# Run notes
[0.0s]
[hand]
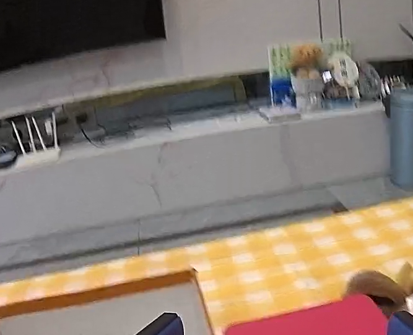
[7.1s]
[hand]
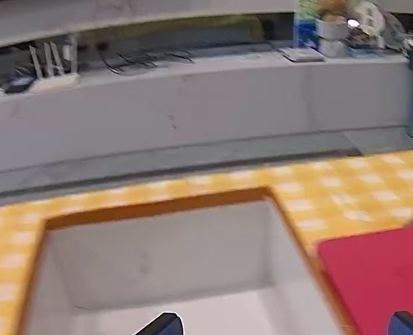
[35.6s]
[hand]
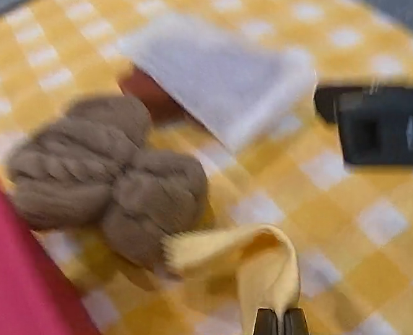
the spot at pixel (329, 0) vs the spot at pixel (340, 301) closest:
spot at pixel (340, 301)
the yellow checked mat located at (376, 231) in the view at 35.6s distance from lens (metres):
0.27
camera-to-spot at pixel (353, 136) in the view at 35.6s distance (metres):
0.11
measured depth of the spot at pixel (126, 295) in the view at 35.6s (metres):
0.26
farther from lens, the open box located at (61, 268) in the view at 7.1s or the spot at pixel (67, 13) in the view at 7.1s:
spot at pixel (67, 13) in the view at 7.1s
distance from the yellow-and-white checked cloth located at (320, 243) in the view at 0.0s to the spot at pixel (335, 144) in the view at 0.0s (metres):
1.24
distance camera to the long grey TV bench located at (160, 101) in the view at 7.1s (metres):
1.73
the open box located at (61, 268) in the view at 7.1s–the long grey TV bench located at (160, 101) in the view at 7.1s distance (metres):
1.37
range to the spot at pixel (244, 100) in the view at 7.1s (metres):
1.76
